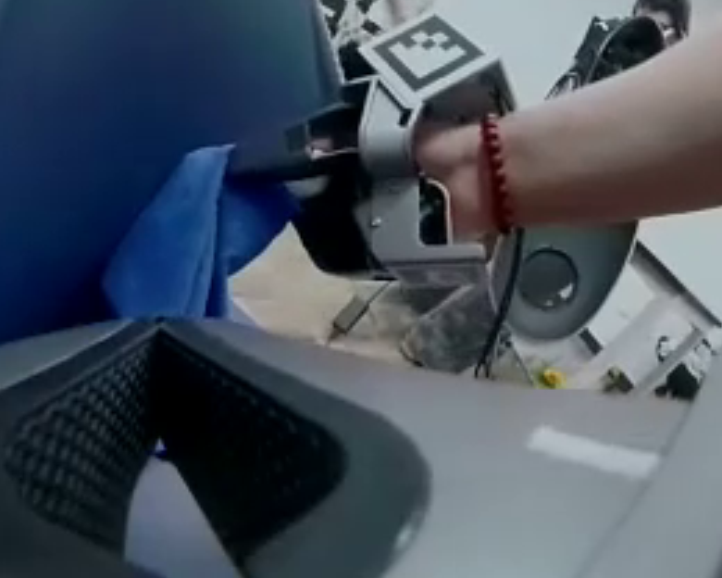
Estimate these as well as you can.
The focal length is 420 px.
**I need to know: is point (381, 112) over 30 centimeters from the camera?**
Nope.

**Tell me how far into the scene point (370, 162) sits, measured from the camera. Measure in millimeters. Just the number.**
246

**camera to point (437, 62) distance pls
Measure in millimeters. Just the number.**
252

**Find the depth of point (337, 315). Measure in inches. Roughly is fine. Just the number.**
62

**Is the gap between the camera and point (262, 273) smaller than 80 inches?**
Yep.

